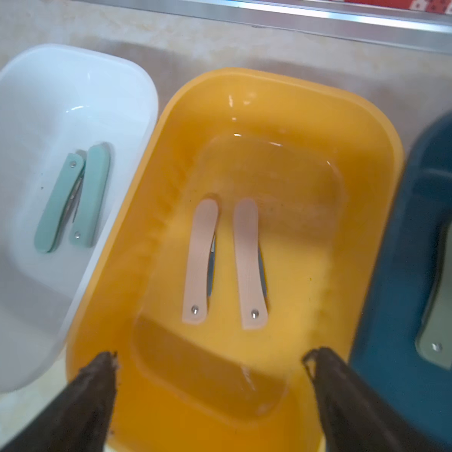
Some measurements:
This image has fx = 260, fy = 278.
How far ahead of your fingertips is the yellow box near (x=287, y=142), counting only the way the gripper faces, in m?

0.171

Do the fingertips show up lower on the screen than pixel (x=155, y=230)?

yes

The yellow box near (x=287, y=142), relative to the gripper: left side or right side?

right

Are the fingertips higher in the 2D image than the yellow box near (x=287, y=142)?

no

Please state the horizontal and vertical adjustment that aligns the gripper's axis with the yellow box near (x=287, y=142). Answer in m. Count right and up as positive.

0.066, 0.049

